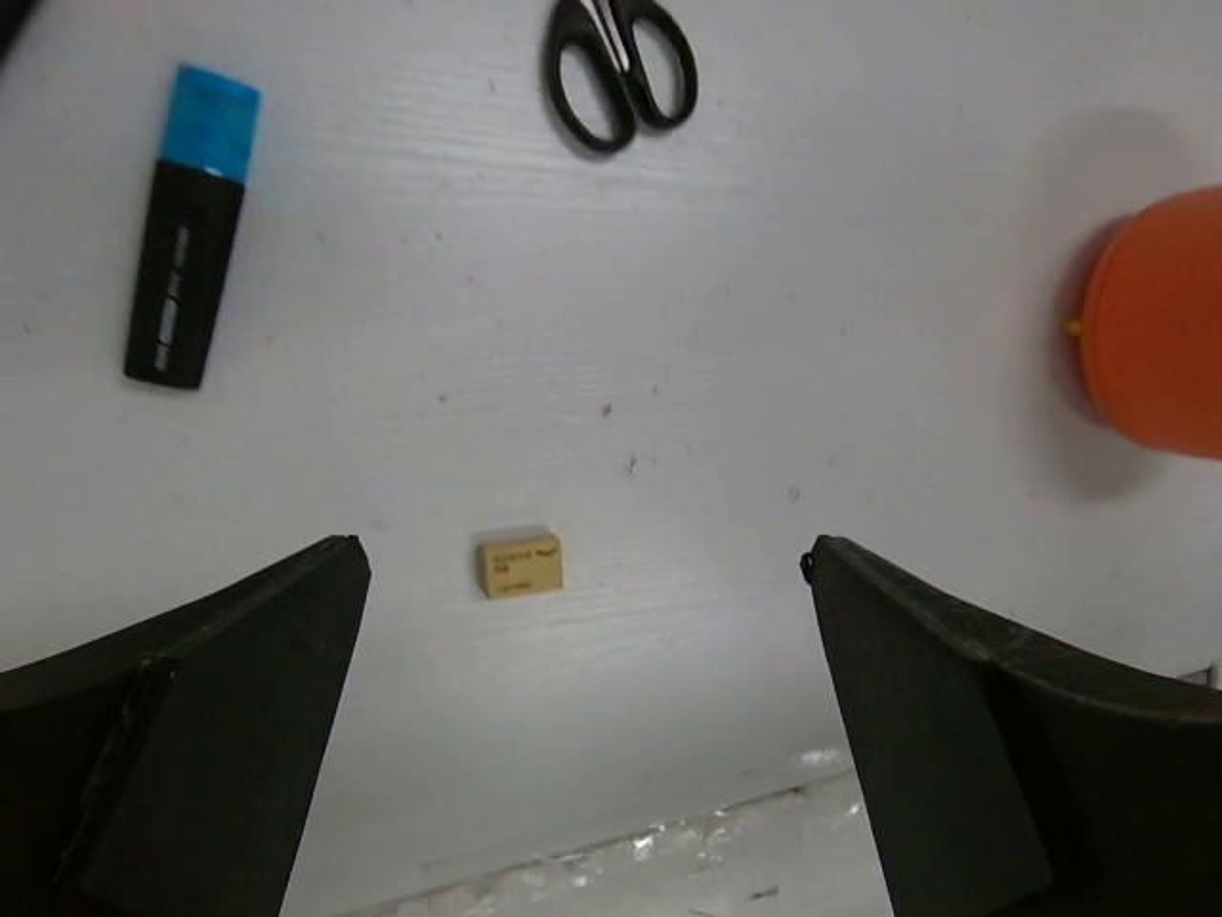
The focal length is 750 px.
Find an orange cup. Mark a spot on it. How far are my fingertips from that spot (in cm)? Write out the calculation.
Where the fingertips would meet: at (587, 550), depth ≈ 14.9 cm
Orange cup: at (1152, 316), depth ≈ 36.7 cm
Ahead = object depth − fingertip depth = 36.7 − 14.9 = 21.8 cm
Right of the fingertips ≈ 27.2 cm
Down from the fingertips ≈ -9.2 cm
Distance = √(ahead² + right² + down²) = √(21.8² + 27.2² + (-9.2)²) = 36.1 cm
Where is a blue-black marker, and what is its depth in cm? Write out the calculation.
Position in the image: (214, 109)
Edge pixels: (156, 383), (221, 77)
Size in pixels = √((221 − 156)² + (383 − 77)²) = 313 px
True size ≈ 10.3 cm
Distance = focal length × true size ÷ size in pixels = 750 × 10.3 ÷ 313 = 24.7 cm
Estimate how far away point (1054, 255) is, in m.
0.41
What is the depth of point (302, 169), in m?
0.27
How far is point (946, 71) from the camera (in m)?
0.37
